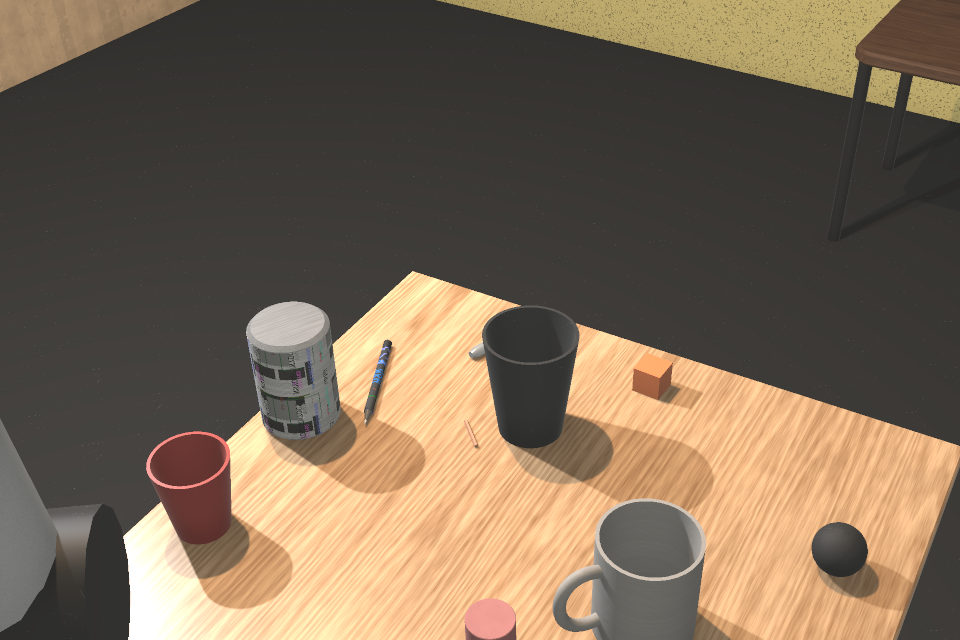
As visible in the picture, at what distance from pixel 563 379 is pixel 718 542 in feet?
0.62

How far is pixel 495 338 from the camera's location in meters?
1.05

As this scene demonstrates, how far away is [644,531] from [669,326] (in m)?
1.54

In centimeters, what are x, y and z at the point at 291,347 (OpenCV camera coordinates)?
(-16.3, 2.4, 100.9)

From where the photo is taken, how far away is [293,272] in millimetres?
2597

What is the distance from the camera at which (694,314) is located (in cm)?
243.6

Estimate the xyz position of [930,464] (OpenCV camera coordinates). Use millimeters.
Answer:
(398, 128, 1029)

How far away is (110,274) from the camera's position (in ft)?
8.56

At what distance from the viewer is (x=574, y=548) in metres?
0.96

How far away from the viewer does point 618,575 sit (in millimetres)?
821

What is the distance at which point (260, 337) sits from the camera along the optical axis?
3.344ft

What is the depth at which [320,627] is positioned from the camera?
0.90m

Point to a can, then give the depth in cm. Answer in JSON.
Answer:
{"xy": [294, 370], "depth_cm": 102.1}

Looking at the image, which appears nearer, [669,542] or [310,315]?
[669,542]

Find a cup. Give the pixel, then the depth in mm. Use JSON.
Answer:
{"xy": [198, 502], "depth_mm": 937}

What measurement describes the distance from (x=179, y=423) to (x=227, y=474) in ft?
4.28

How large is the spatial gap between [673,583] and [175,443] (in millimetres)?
427

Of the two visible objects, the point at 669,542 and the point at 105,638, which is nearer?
the point at 105,638

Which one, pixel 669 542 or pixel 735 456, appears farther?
pixel 735 456
